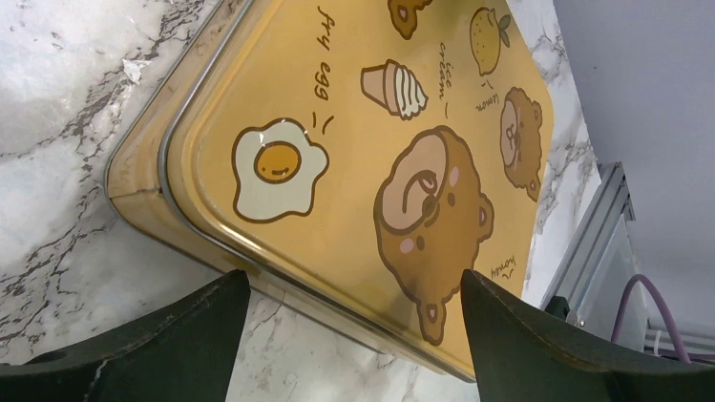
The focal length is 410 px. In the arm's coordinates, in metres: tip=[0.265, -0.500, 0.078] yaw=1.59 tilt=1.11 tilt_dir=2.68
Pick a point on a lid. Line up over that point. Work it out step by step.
Lid: at (356, 142)
Going straight down, the gripper lands at: (353, 278)
Gap right in the image ≈ -0.006 m
Gap up in the image ≈ 0.046 m
Image right, in the arm's axes = (cos(yaw), sin(yaw)) = (cos(1.59), sin(1.59)) = (-0.019, 1.000)
Image up, in the arm's axes = (-sin(yaw), cos(yaw)) = (-1.000, -0.019)
Move = gap right × image right + gap up × image up = -0.006 × (-0.019, 1.000) + 0.046 × (-1.000, -0.019) = (-0.046, -0.007) m
New position = tip + move = (0.265, -0.500) + (-0.046, -0.007) = (0.219, -0.507) m
Length of the move = √((-0.046)² + (-0.007)²) = 0.047 m
Lined up before the move (within 0.02 m)? 0.047 ≥ 0.02, so no
